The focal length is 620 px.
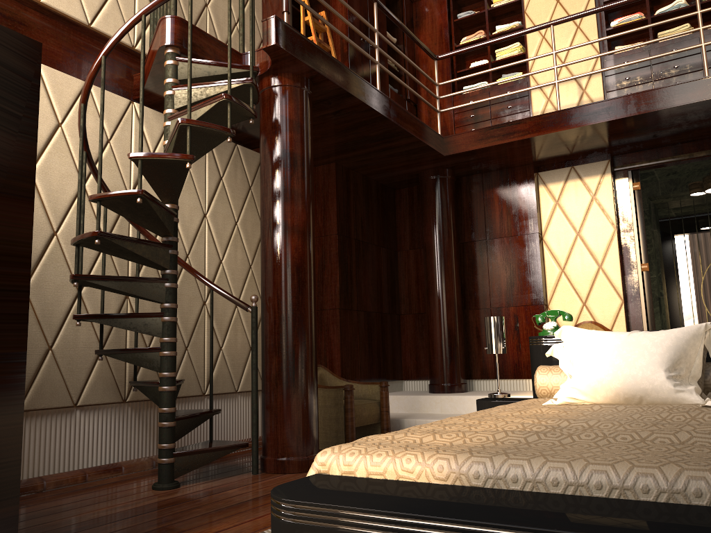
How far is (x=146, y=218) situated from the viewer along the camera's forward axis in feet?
9.53

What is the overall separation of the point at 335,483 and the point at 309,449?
2101 mm

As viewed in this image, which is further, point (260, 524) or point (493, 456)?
point (260, 524)

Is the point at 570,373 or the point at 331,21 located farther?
the point at 331,21

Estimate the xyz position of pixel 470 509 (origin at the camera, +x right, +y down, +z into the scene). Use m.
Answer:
(0.18, 0.39, 0.99)

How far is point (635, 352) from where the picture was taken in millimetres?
2132

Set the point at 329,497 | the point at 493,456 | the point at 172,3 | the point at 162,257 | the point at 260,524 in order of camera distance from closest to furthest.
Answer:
the point at 329,497 → the point at 493,456 → the point at 260,524 → the point at 162,257 → the point at 172,3

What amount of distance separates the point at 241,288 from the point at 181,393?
2.87 ft

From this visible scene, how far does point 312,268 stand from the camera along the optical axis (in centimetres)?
344

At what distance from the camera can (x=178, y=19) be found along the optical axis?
10.5ft

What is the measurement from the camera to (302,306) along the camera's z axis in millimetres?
3346

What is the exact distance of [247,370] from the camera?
429 centimetres

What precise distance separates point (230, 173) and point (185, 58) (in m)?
1.21

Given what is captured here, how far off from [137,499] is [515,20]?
542cm

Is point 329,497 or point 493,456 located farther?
point 493,456

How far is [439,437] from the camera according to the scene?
142 centimetres

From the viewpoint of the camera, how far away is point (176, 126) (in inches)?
111

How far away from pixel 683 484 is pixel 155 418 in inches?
124

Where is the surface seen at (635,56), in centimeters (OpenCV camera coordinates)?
(233, -174, 511)

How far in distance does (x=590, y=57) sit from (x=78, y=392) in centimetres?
409

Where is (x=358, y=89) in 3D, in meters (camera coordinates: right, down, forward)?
(0.02, -1.13, 3.91)

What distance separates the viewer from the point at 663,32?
5128mm

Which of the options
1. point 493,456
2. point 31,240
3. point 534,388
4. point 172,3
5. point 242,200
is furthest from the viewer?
point 242,200
